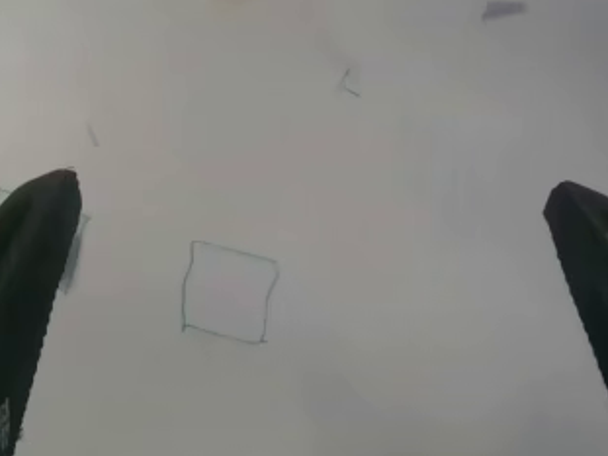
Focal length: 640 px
Is the square near (231, 276)'s width under 1 inch?
Answer: no
How far does the square near (231, 276) lie from the point of view of this shot, in inches?
Answer: About 14 inches.
